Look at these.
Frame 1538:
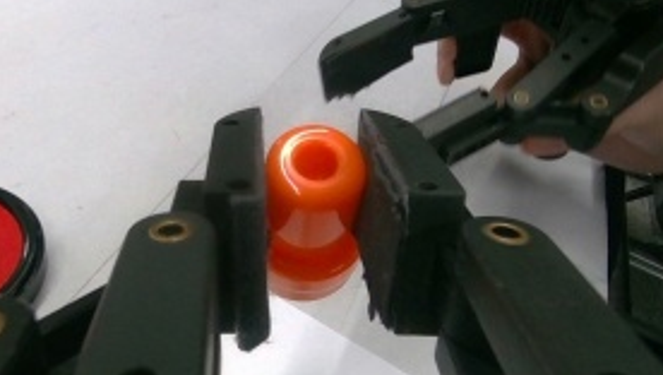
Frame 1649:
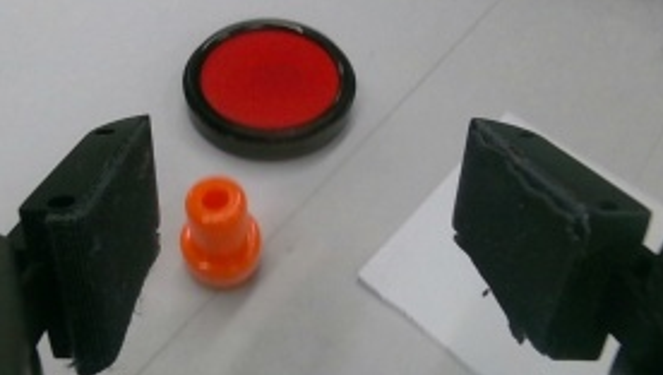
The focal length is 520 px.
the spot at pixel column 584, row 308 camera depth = 0.085 meters
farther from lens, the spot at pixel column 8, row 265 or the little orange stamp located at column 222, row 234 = The little orange stamp located at column 222, row 234
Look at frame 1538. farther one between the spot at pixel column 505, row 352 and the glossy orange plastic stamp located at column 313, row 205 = The glossy orange plastic stamp located at column 313, row 205
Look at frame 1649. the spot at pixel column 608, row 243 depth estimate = 0.081 meters
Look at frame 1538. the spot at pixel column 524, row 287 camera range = 0.068 meters
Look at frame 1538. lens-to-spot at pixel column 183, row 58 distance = 0.297 meters
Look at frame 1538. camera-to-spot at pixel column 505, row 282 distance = 0.068 meters
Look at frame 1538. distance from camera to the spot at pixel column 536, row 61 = 0.252 meters
